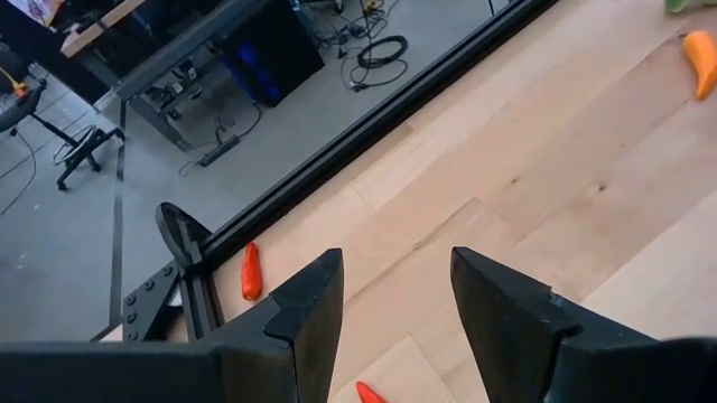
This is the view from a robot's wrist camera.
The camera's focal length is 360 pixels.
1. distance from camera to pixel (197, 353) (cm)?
From the lens, pixel (197, 353) is about 3 cm away.
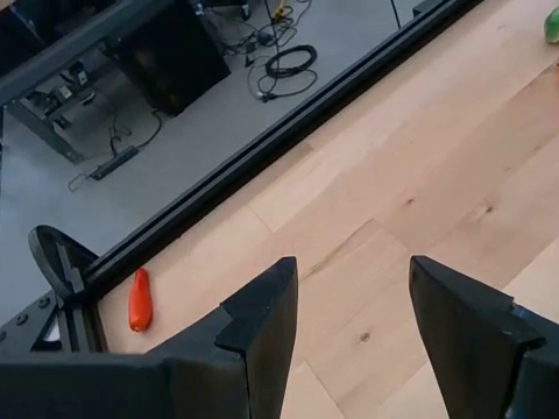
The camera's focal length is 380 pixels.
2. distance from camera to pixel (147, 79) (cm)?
From the lens, pixel (147, 79) is about 214 cm away.
